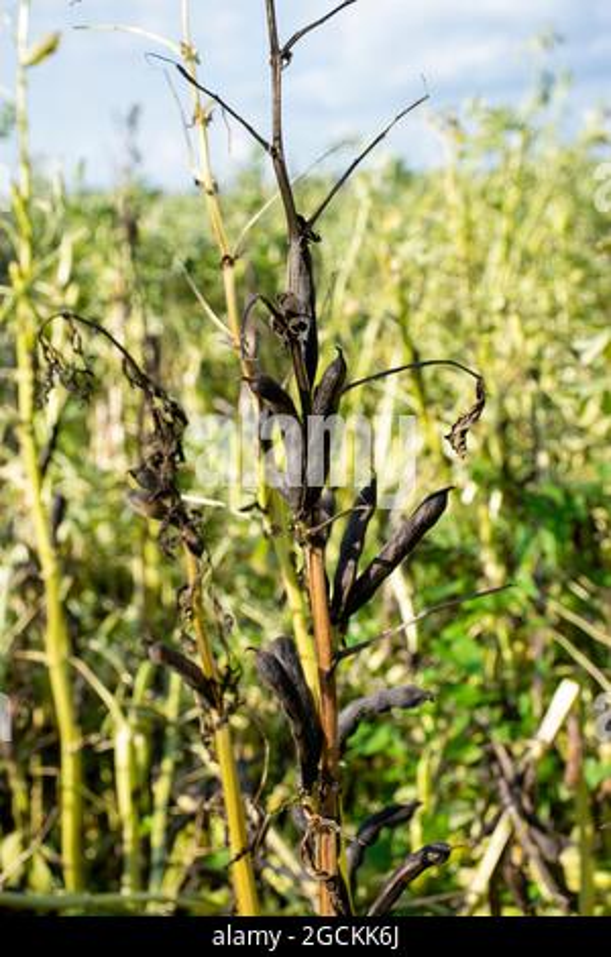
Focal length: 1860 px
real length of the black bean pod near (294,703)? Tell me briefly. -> The longest visible dimension of the black bean pod near (294,703) is 7 cm.
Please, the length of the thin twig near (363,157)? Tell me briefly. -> The overall length of the thin twig near (363,157) works out to 8 cm.
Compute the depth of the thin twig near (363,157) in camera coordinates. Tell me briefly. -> The thin twig near (363,157) is at a depth of 90 cm.
